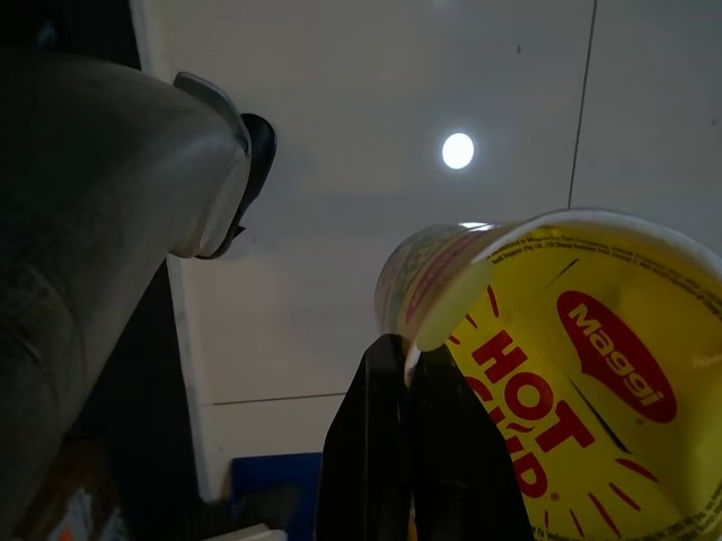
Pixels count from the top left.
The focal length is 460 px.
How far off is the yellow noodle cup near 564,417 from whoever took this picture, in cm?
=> around 13.1 cm
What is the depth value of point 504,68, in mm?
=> around 598 mm
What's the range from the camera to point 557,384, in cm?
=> around 13.4 cm
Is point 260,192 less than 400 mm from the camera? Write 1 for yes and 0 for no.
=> 0
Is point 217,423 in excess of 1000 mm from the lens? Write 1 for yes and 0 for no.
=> 0
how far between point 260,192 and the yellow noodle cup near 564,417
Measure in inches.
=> around 21.2 in
